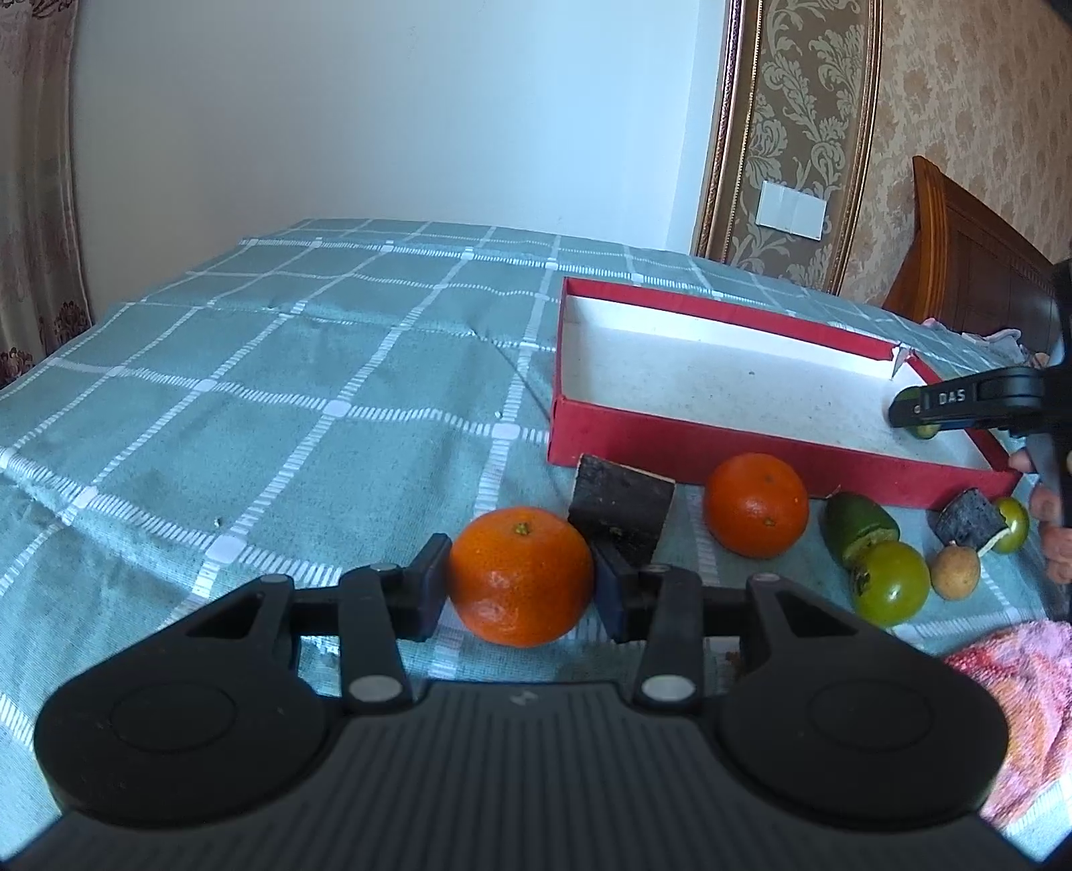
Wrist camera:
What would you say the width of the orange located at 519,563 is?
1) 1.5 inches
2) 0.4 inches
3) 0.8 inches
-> 1)
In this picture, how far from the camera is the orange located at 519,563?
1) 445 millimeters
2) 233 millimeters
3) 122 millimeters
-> 3)
